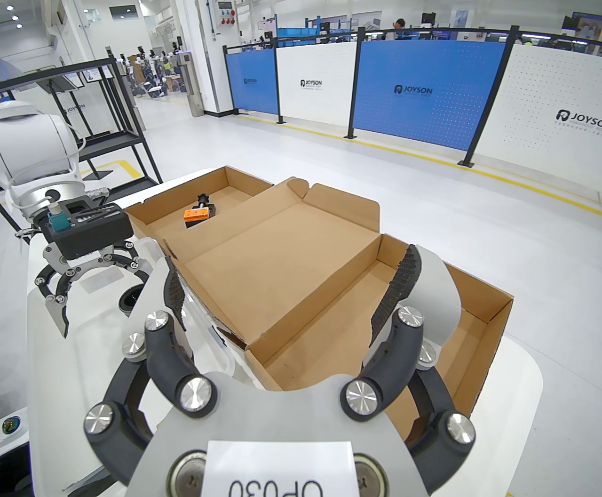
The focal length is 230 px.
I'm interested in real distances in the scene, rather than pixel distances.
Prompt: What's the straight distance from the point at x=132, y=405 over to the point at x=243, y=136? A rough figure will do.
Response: 3888 mm

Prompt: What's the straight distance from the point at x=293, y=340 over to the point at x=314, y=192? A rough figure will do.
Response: 324 mm

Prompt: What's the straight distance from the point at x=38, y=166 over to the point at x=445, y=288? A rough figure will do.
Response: 417 mm

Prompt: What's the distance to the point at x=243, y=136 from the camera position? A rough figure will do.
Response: 3494 mm

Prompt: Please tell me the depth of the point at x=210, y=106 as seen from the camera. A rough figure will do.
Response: 4668 mm

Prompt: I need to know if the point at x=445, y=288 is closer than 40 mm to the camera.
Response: no

